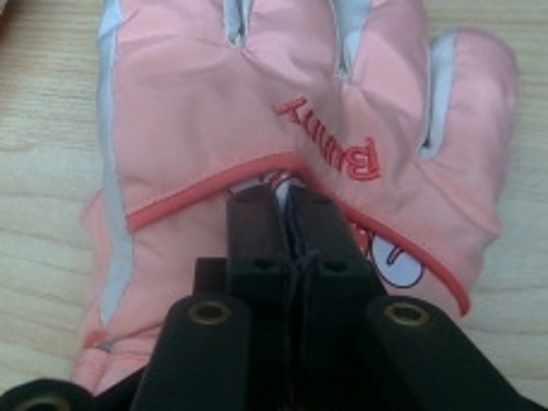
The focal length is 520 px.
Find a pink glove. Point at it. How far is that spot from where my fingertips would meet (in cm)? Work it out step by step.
Where the fingertips would meet: pixel (265, 248), depth: about 11.2 cm
Pink glove: pixel (272, 82), depth: about 11.3 cm
Forward = object depth - fingertip depth = 11.3 - 11.2 = 0.1 cm
Right of the fingertips: about 0.2 cm
Down from the fingertips: about -3.6 cm
Straight-line distance = sqrt(forward^2 + right^2 + down^2) = sqrt(0.1^2 + 0.2^2 + (-3.6)^2) = 3.6 cm
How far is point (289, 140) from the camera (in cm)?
11.0
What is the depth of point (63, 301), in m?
0.142
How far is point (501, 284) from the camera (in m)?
0.133
